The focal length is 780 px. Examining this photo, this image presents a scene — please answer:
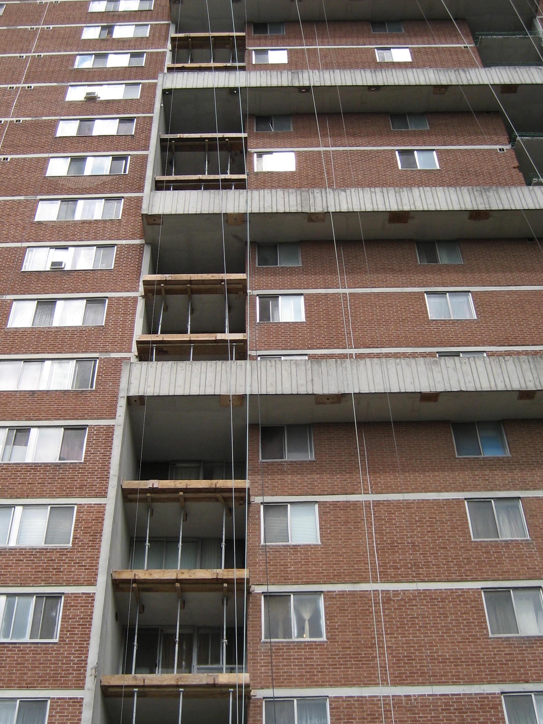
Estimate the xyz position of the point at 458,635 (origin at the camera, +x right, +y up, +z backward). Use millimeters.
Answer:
(4310, -6299, -18015)

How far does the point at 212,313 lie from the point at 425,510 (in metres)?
10.1

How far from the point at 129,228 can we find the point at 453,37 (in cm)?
1785

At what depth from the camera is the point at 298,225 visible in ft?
85.9

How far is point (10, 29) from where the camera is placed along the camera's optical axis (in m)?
35.7

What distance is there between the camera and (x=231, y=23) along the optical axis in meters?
36.1

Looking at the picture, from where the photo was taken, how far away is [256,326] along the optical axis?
2422 centimetres

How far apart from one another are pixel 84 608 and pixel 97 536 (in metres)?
1.85

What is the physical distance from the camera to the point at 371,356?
23.5m

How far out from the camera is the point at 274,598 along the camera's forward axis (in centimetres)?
1877

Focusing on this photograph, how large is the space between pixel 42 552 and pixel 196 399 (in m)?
5.60

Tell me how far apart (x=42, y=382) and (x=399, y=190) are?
13107mm

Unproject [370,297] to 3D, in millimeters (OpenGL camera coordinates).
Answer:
(3135, 2025, -24861)

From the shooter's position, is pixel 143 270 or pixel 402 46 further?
pixel 402 46

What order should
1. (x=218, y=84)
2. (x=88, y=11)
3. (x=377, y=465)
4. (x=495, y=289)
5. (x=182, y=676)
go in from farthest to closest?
(x=88, y=11) → (x=218, y=84) → (x=495, y=289) → (x=377, y=465) → (x=182, y=676)

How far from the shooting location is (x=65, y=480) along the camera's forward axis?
66.9 feet

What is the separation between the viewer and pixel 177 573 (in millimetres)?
18738

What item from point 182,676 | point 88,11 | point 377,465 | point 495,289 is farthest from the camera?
point 88,11

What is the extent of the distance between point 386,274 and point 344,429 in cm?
626

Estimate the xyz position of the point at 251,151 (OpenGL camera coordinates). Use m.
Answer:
(-0.77, 7.92, -29.62)

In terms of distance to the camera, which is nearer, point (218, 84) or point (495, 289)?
point (495, 289)

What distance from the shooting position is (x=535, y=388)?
2093 cm

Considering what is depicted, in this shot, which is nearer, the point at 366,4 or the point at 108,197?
the point at 108,197
